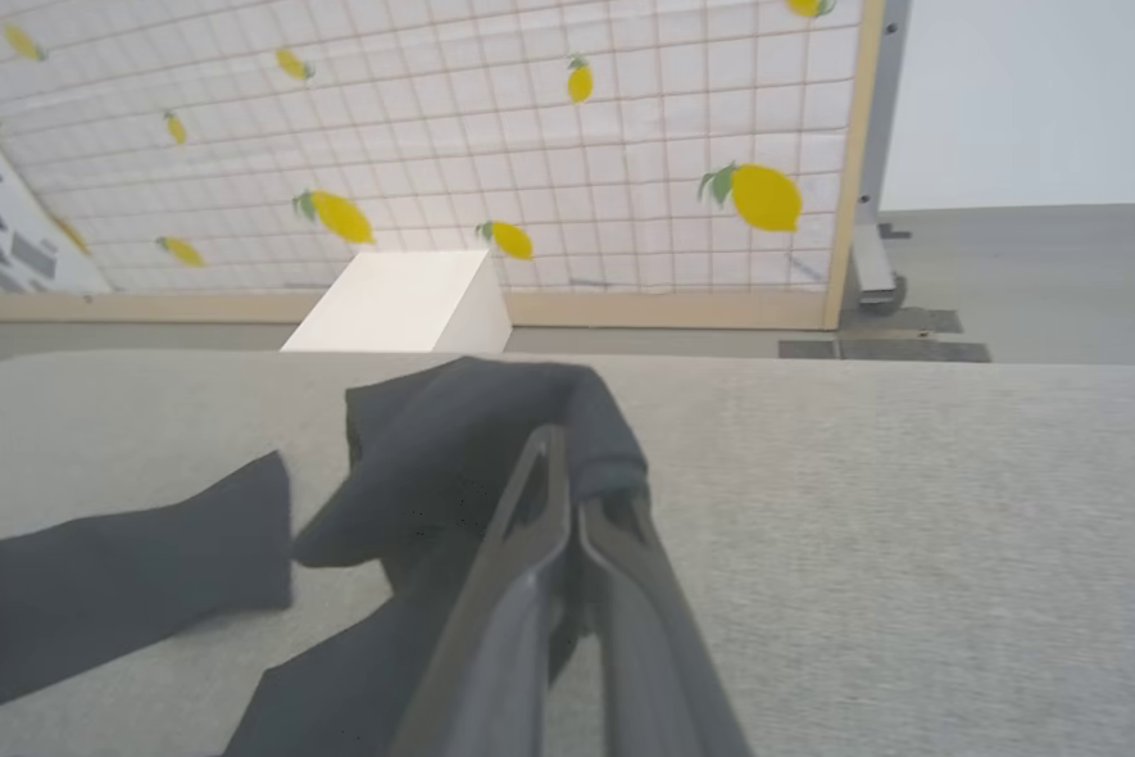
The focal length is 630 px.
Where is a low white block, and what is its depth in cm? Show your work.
Pixel: (413, 302)
Edge pixels: (319, 301), (503, 301)
Span in the image = 503 - 319 = 184 px
Actual span ~ 24.9 cm
Distance from the camera = focal length * actual span / span in the image = 630 * 24.9 / 184 = 85.3 cm
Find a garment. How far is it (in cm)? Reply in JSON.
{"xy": [82, 590], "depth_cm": 27.6}
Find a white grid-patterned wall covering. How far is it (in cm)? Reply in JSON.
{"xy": [345, 84], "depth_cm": 74.5}
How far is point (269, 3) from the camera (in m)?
0.697
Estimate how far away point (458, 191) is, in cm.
81.2
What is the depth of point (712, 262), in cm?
78.8
